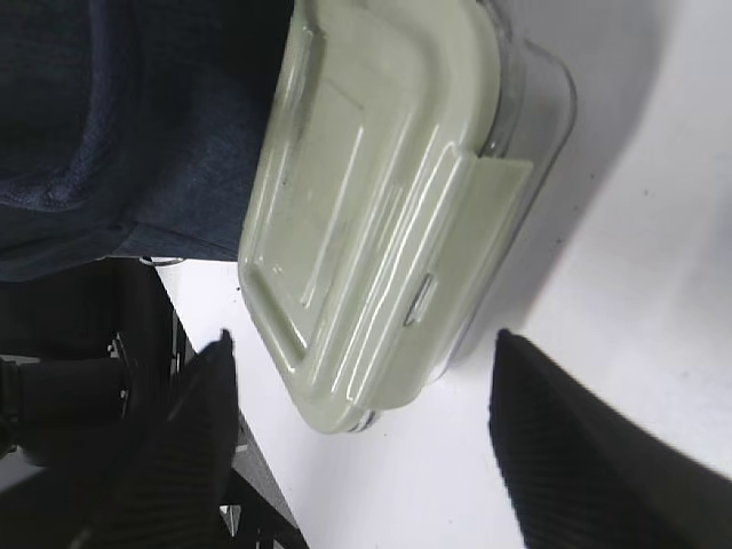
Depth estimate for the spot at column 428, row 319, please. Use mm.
162 millimeters, roughly.
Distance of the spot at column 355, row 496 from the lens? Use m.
Maybe 0.28 meters.
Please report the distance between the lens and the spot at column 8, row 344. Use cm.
The camera is 160 centimeters from the spot at column 8, row 344.
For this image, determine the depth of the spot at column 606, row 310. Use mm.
Looks like 164 millimeters.
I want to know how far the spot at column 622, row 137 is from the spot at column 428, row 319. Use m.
~0.08 meters
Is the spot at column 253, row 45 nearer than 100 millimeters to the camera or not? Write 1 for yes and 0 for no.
0
